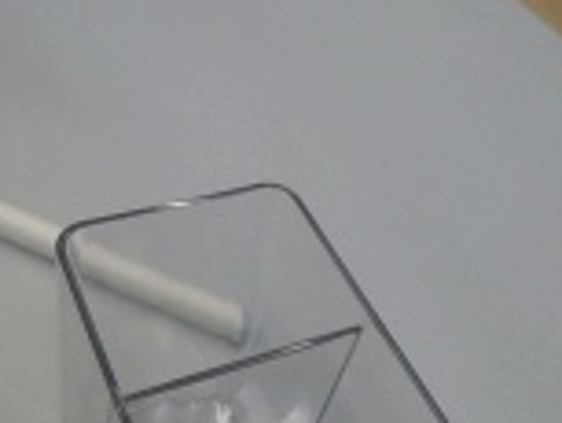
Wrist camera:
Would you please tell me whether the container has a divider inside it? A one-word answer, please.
Yes
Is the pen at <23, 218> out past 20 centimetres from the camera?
Yes.
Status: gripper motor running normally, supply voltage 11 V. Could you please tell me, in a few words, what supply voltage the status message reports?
11 V
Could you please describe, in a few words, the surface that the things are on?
A smooth, pale grey surface
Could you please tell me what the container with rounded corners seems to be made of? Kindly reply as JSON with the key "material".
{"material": "clear plastic"}
